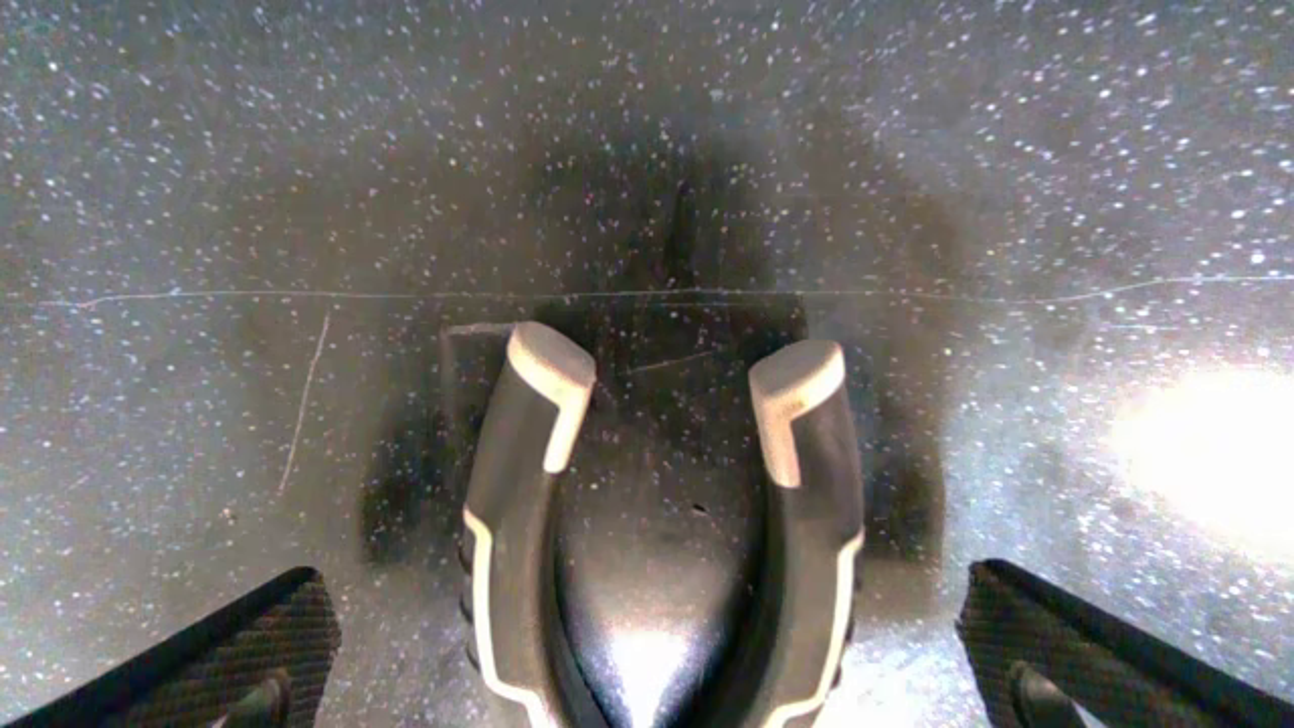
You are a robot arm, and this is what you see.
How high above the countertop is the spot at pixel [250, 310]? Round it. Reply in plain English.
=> The spot at pixel [250, 310] is 0 inches above the countertop.
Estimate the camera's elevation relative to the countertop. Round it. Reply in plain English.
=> The camera is 4 inches above the countertop.
